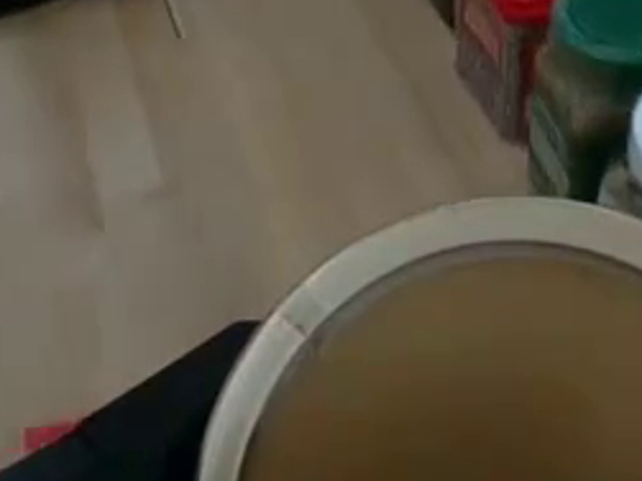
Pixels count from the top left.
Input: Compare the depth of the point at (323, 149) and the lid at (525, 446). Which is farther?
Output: the point at (323, 149)
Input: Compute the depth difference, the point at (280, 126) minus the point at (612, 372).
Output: ~330mm
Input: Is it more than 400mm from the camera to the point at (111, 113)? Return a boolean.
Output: true
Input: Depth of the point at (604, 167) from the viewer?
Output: ~285mm
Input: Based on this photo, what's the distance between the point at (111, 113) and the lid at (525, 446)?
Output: ~594mm
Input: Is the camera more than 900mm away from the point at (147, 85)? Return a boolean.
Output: false
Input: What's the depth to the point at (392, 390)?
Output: ~77mm
